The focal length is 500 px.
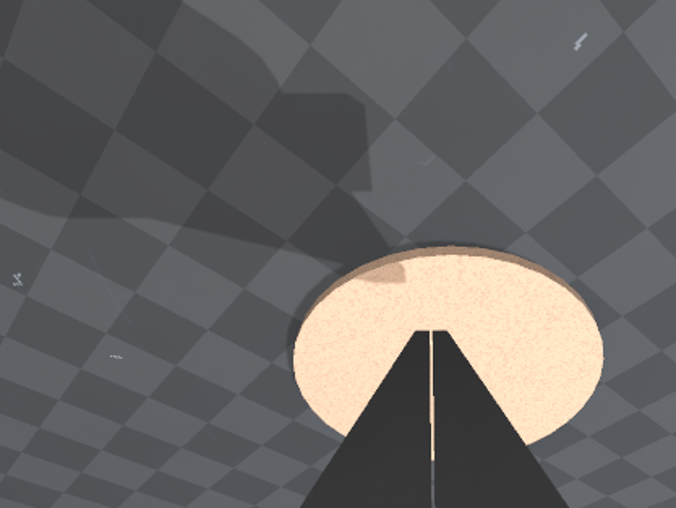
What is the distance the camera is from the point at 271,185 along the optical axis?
0.427 ft

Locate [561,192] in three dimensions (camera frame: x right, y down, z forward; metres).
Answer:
(0.055, -0.015, 0.118)

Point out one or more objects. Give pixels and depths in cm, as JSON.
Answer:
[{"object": "coaster", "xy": [485, 314], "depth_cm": 13.9}]

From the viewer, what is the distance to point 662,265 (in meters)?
0.125

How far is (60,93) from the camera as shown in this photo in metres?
0.125

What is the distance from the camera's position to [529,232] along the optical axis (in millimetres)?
126

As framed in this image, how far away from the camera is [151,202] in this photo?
13.9cm

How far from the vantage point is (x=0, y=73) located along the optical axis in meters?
0.125

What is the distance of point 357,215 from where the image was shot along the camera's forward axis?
0.431 ft

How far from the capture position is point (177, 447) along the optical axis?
207 millimetres
